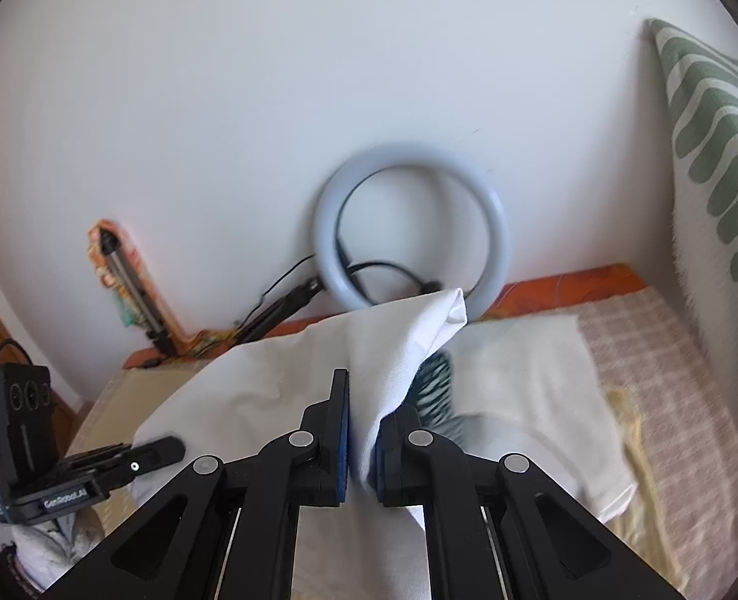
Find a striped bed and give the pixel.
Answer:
(669, 391)

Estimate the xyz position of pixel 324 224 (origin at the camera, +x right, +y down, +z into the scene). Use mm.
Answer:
(-55, -94, 375)

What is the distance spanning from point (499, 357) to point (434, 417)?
79 millimetres

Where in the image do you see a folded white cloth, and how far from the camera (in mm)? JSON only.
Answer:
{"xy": [532, 367], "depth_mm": 240}

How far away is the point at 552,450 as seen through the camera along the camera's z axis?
18.4 centimetres

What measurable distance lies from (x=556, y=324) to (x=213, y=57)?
20.21 inches

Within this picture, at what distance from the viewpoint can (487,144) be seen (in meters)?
0.316

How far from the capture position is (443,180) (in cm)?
34.4

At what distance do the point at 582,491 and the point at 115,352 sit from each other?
43.83 inches

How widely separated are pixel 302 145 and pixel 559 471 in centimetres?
42.3

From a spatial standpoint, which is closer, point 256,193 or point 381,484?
point 381,484

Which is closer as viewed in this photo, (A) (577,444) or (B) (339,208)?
(A) (577,444)

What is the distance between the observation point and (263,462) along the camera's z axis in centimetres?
6.9

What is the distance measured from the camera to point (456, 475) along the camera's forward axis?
6.2 cm

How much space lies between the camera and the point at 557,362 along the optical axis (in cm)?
24.2

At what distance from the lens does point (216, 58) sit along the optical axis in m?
0.269

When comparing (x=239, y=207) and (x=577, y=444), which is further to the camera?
(x=239, y=207)

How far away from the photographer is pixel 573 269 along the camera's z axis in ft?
1.297

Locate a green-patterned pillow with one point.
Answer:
(708, 164)

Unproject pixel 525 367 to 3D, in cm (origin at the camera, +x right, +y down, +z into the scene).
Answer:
(13.6, 5.9, 24.1)
